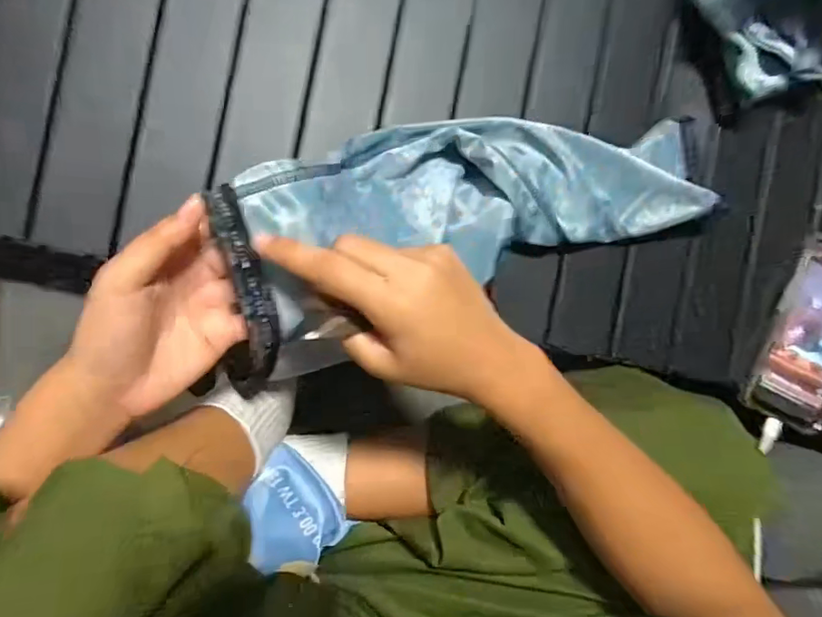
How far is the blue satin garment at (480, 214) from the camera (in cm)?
38.7
